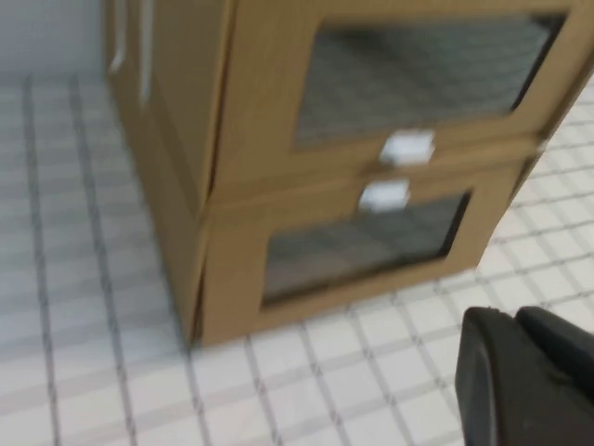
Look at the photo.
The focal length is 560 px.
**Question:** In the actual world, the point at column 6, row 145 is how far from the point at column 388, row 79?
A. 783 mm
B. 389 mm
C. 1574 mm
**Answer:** B. 389 mm

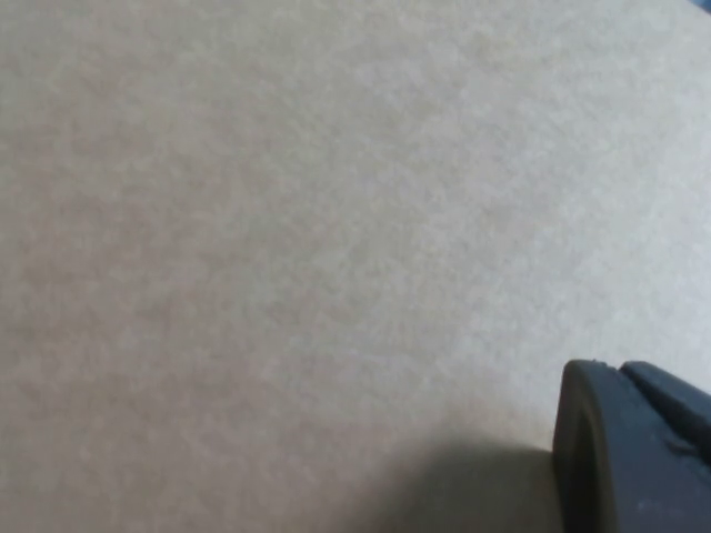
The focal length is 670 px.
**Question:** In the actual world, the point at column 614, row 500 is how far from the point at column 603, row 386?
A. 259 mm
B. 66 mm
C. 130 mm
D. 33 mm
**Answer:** D. 33 mm

